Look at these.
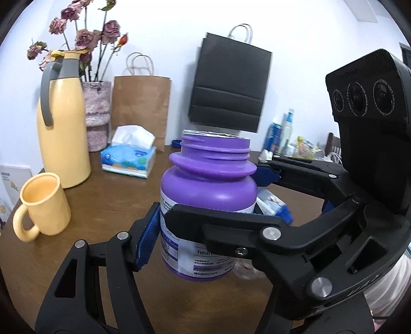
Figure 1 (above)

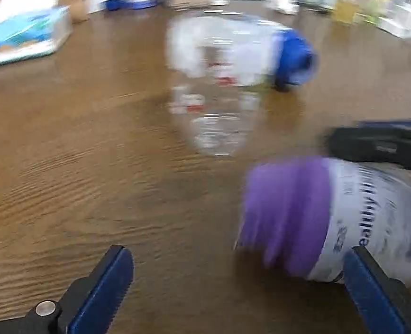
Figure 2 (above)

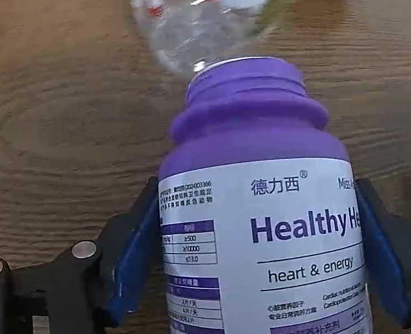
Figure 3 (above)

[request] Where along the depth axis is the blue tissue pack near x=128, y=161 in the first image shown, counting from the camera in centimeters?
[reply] 35.6 centimeters.
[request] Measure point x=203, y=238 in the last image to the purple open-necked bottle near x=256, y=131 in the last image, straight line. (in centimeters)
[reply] 3.1 centimeters.
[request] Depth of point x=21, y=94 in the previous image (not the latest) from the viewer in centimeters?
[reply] 28.4 centimeters.
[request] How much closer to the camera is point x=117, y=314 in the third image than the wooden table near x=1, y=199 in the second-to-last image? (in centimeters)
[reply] 10.4 centimeters.
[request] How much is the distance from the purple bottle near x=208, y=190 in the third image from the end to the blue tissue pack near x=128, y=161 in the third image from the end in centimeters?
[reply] 33.8 centimeters.
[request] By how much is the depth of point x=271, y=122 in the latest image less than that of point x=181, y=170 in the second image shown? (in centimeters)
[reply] 11.7 centimeters.
